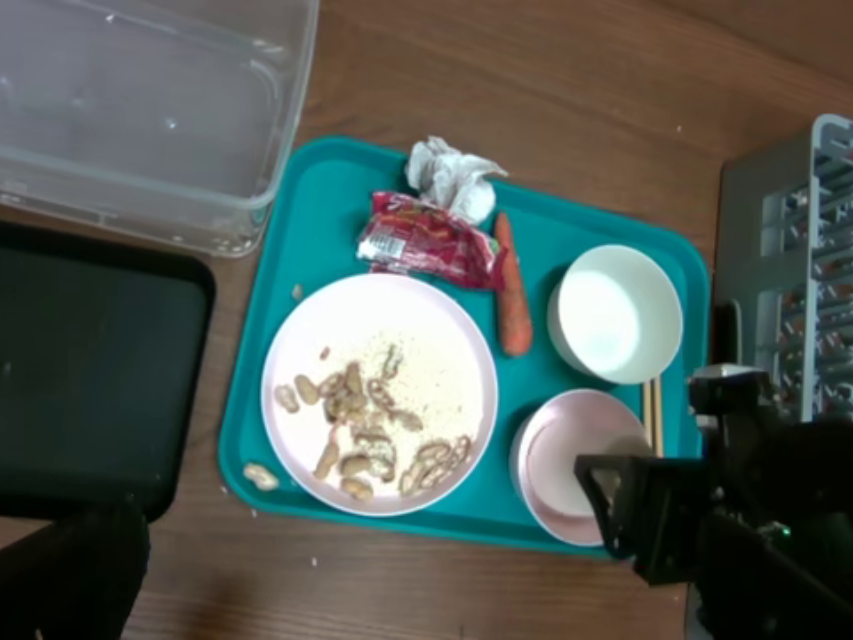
- Across the image, toward the black tray @ (32, 328), which way does the white plate @ (372, 303) need to go? Left or right?
[a] left
[b] right
- a
- Is the teal tray @ (340, 169) currently left of the gripper?
[a] Yes
[b] No
- a
- After a forward step of 80 centimetres, would the gripper's fingertips sit short of the teal tray @ (340, 169)?
[a] Yes
[b] No
- b
